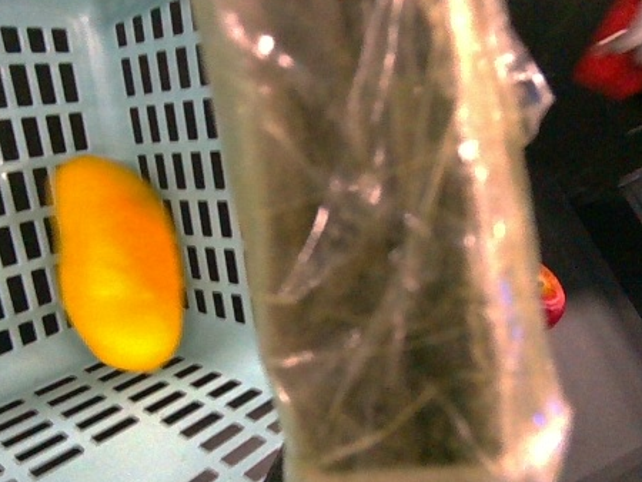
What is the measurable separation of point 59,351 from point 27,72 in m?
0.15

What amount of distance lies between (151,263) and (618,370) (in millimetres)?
623

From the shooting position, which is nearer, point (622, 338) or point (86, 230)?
point (86, 230)

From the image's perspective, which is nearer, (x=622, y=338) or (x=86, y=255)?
(x=86, y=255)

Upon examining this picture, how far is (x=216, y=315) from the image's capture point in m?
0.32

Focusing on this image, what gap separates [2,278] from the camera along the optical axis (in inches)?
11.40

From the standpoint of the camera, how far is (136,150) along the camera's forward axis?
1.073 ft

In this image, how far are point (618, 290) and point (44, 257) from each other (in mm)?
740

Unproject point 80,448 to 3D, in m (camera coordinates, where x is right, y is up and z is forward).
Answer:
(-0.112, -0.097, 0.257)

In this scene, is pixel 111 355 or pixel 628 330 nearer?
pixel 111 355

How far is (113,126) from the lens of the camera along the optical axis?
32.3 centimetres

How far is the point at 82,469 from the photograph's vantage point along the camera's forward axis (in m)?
0.24

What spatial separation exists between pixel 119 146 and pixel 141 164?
0.69 inches

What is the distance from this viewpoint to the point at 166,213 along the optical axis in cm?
31.9

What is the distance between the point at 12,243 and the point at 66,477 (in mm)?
121

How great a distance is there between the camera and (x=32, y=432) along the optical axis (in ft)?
0.85

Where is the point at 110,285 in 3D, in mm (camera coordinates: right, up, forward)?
(-108, -23, 287)

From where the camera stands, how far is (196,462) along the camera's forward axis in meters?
0.24

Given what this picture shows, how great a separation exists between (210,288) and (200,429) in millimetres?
81

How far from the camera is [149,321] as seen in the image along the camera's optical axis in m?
0.30

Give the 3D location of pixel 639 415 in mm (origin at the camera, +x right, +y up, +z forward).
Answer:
(376, -207, 671)
